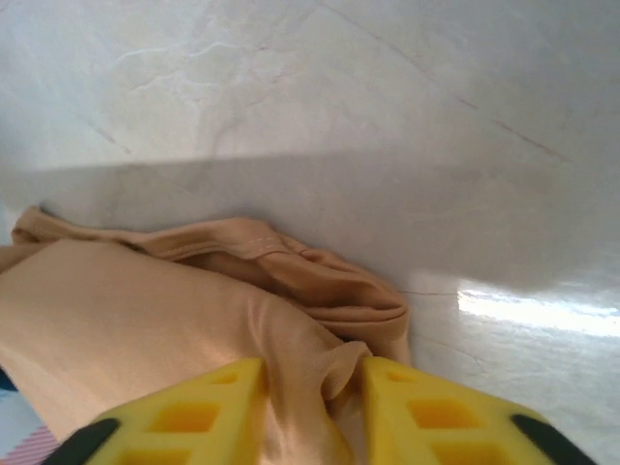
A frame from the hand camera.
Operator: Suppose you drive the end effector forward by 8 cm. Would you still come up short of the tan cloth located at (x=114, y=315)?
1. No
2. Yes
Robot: 1
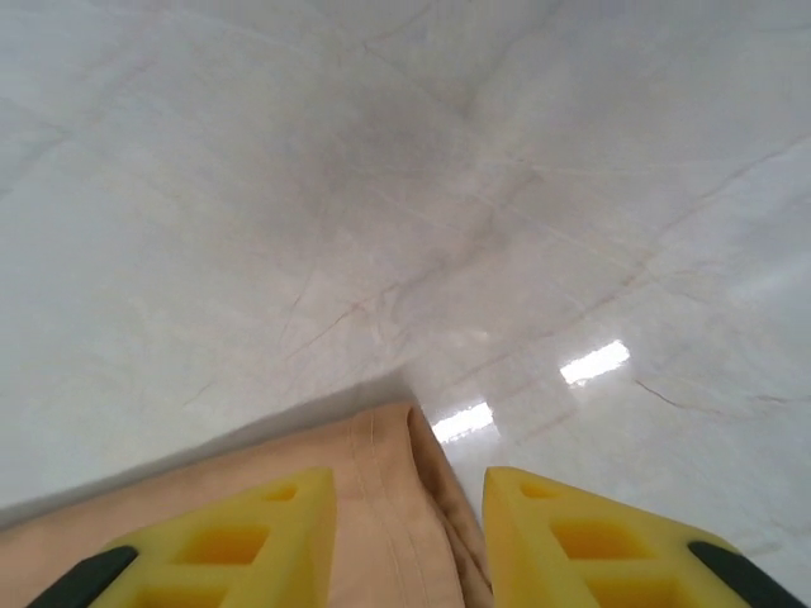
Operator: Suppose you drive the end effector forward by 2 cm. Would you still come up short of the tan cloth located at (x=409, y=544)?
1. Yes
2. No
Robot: 1
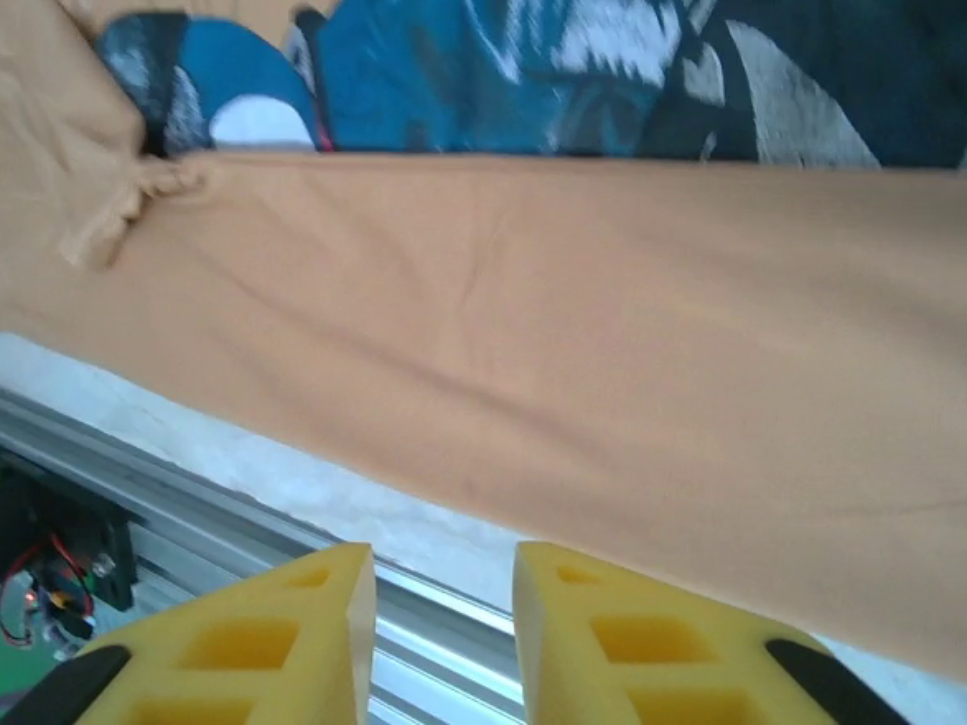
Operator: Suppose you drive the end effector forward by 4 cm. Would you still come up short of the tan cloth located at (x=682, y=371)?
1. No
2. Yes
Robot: 2
